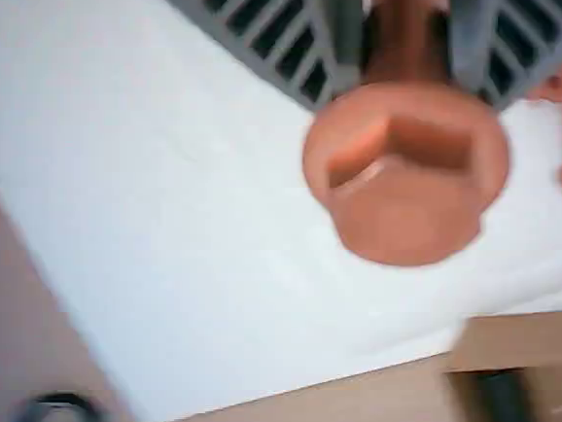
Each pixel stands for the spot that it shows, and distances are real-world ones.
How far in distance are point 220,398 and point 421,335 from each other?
16.6 cm

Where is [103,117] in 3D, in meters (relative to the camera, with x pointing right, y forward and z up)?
(-0.144, 0.362, 0.076)

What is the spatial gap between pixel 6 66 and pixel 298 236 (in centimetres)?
27.7

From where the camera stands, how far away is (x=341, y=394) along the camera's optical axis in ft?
1.193

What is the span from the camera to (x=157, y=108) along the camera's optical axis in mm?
348

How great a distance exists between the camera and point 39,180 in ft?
1.249

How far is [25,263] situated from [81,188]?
0.076 m

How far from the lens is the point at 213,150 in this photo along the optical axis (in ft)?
1.135

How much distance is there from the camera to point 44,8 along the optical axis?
0.351m

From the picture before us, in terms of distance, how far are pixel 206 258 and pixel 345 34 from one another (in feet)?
1.028

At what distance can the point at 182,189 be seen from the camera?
0.362 m

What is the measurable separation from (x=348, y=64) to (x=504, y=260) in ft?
0.919

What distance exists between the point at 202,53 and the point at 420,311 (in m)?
0.253

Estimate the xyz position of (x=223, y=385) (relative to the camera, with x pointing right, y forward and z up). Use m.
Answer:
(-0.047, 0.354, -0.141)

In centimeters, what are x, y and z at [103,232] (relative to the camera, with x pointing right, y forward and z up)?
(-15.3, 38.2, -1.9)

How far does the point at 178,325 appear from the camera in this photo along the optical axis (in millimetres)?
368

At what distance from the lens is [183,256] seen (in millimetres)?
374

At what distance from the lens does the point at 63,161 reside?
0.377m
